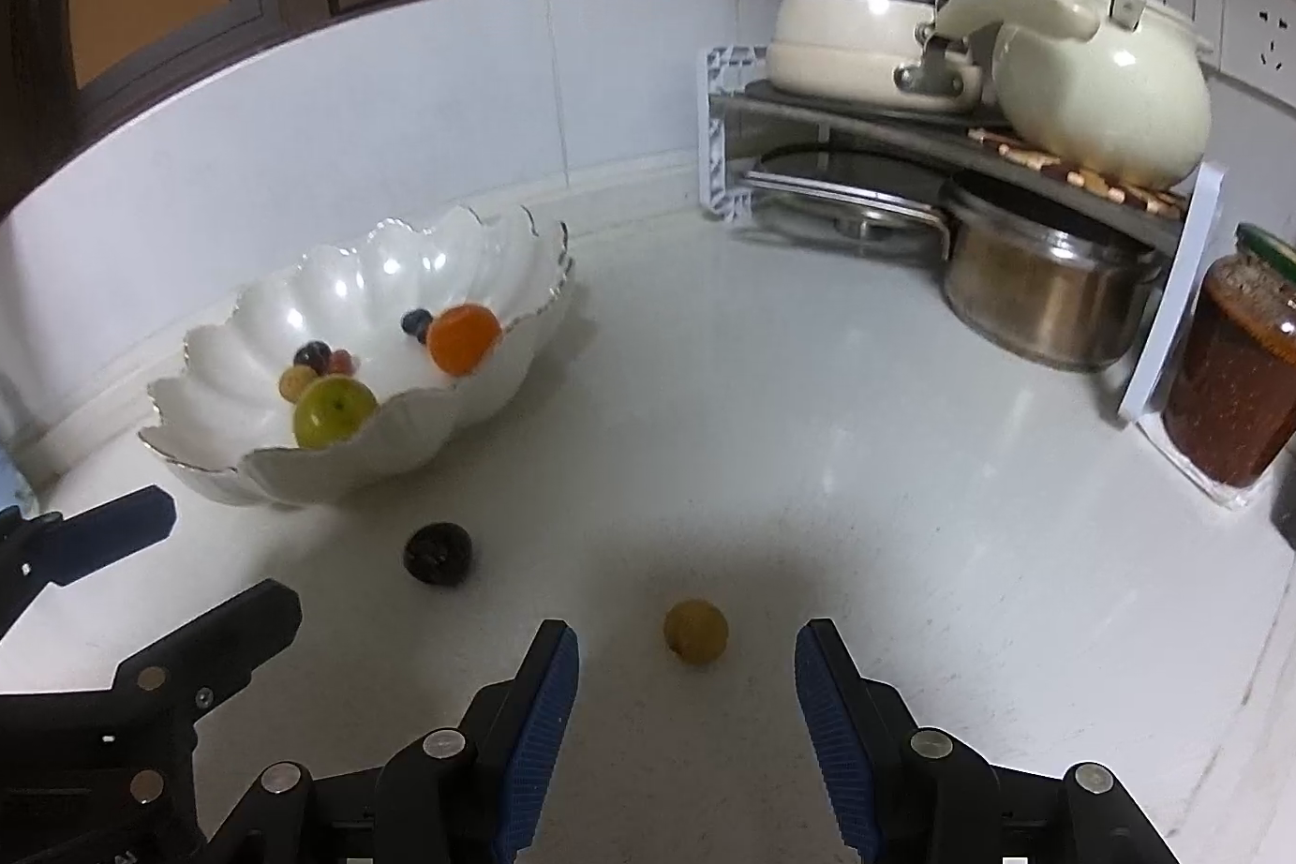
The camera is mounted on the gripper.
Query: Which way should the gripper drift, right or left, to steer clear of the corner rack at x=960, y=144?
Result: left
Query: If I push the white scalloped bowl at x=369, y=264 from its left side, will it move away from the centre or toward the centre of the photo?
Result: toward the centre
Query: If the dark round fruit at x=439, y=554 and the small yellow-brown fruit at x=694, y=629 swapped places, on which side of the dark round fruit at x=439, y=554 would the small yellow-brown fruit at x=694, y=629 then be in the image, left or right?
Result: left
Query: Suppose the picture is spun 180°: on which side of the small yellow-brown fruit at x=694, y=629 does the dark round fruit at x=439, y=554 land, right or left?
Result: right
